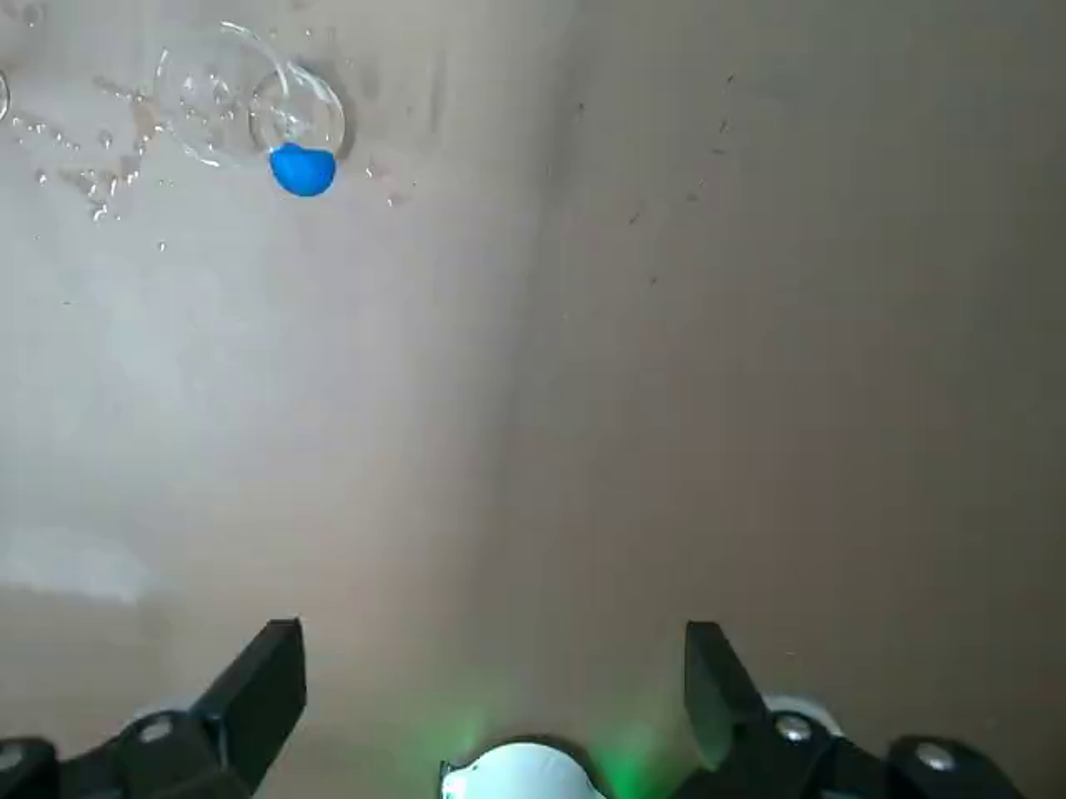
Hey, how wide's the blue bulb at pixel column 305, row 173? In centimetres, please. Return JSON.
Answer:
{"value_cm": 3.5}
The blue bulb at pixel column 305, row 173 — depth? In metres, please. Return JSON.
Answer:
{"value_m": 0.361}
